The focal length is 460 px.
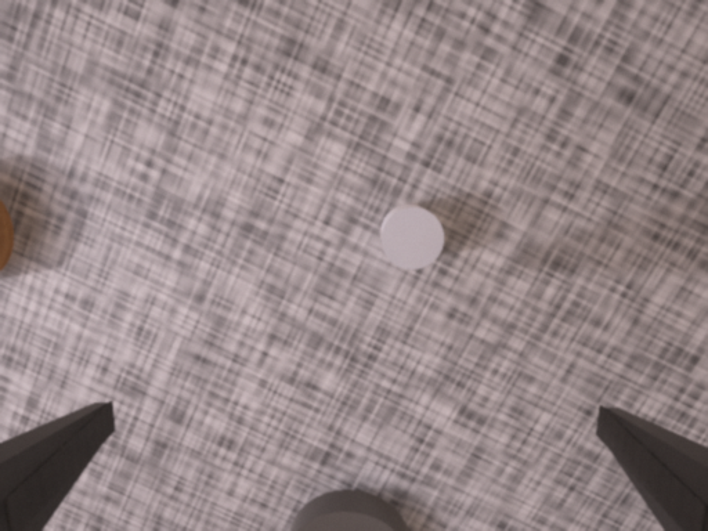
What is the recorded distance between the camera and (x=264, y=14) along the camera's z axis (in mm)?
171

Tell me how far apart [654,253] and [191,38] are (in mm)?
198

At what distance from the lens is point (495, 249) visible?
18.2cm

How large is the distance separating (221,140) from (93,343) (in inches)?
4.14

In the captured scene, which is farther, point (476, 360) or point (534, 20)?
point (476, 360)

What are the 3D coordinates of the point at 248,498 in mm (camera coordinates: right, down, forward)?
(-48, 106, 208)

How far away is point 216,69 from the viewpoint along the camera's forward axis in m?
0.17

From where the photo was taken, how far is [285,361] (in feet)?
0.64

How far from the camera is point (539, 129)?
0.17 meters

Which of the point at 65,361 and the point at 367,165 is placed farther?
the point at 65,361

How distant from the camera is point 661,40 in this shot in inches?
6.51

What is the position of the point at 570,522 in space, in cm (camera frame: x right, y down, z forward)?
(9.6, 11.4, 20.2)

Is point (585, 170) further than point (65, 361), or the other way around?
point (65, 361)

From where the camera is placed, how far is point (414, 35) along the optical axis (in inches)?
6.66

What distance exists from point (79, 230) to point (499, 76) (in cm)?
17.9

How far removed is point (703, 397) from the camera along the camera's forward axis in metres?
0.19

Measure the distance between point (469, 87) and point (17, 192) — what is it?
187 millimetres

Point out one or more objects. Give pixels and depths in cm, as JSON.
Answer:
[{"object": "cylinder", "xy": [411, 237], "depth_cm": 16.0}]
